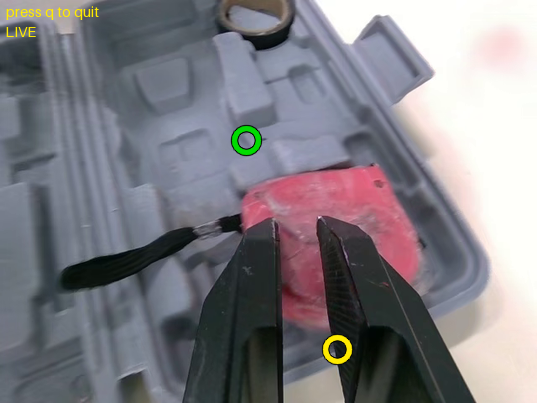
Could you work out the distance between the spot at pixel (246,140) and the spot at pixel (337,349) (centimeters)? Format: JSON {"result_cm": 9.8}
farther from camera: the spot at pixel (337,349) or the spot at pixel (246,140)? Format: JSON {"result": "spot at pixel (246,140)"}
